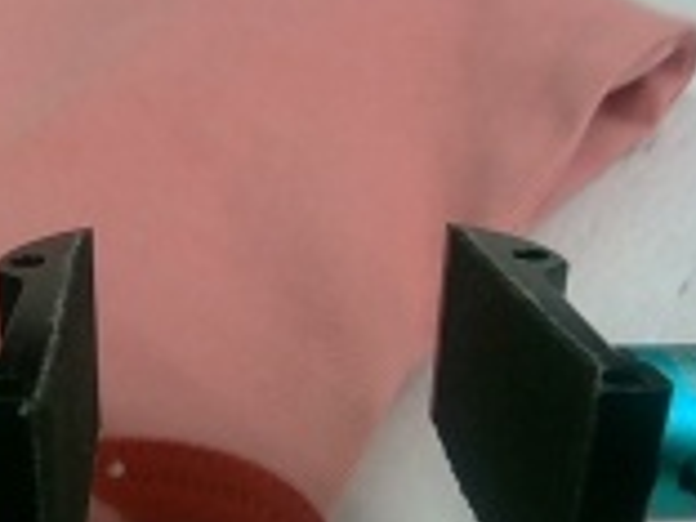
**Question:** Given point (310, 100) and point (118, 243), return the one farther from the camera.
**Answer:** point (310, 100)

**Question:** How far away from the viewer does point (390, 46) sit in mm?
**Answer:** 195 millimetres

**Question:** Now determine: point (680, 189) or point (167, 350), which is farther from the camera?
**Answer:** point (680, 189)

